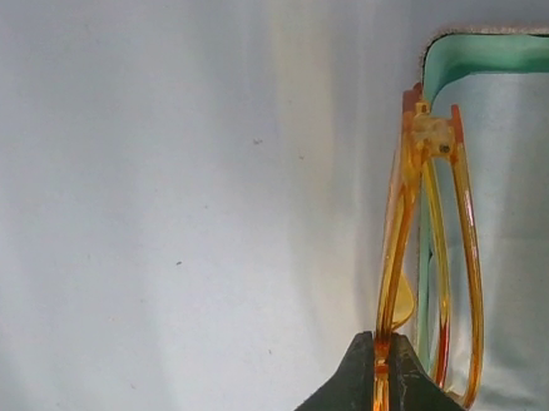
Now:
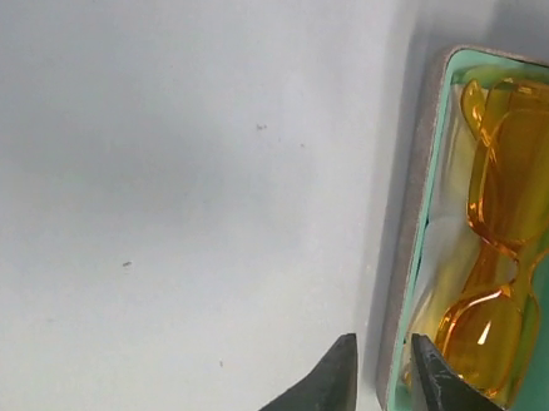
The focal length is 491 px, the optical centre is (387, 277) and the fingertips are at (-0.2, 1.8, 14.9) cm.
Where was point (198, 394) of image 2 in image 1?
[256, 371]
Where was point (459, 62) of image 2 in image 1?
[447, 50]
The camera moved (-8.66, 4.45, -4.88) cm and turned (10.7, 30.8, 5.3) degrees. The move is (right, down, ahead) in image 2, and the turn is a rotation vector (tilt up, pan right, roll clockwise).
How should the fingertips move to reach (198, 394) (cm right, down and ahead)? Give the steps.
Same point in image 1: (256, 371)
Lens distortion: small
Without the rotation = (256, 371) rotated by (-10.7, -30.8, -5.3) degrees = (-123, 567)
Parallax in x = -123 - 198 = -321 px
Pixels from centre = -123 - 387 = -510 px
Depth = (focal length * move right - pixels from centre * move ahead) / parallax = (491 * (-8.66) - (-510) * (-4.88)) / (-321) = (-4252.06 - 2488.8) / (-321) = -6740.86 / (-321) = 21.0 cm
Right of the camera = (x - centre x) * depth / focal length = (198 - 387) * 21.0 / 491 = -8.1 cm
Down from the camera = (y - centre y) * depth / focal length = (394 - 277) * 21.0 / 491 = 5.0 cm
Offset = (right, down, depth) - fingertips = (-8.1, 5.0, 21.0) - (-0.2, 1.8, 14.9) = (-7.9, 3.2, 6.1) cm
Would the fingertips close on that exact spot? no
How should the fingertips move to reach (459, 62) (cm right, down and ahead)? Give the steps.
Same point in image 1: (447, 50)
Lens distortion: small
Without the rotation = (447, 50) rotated by (-10.7, -30.8, -5.3) degrees = (156, 148)
Parallax in x = 156 - 459 = -303 px
Pixels from centre = 156 - 387 = -231 px
Depth = (focal length * move right - pixels from centre * move ahead) / parallax = (491 * (-8.66) - (-231) * (-4.88)) / (-303) = (-4252.06 - 1127.28) / (-303) = -5379.34 / (-303) = 17.8 cm
Right of the camera = (x - centre x) * depth / focal length = (459 - 387) * 17.8 / 491 = 2.6 cm
Down from the camera = (y - centre y) * depth / focal length = (62 - 277) * 17.8 / 491 = -7.8 cm
Offset = (right, down, depth) - fingertips = (2.6, -7.8, 17.8) - (-0.2, 1.8, 14.9) = (2.8, -9.6, 2.9) cm
Would the fingertips close on that exact spot? no
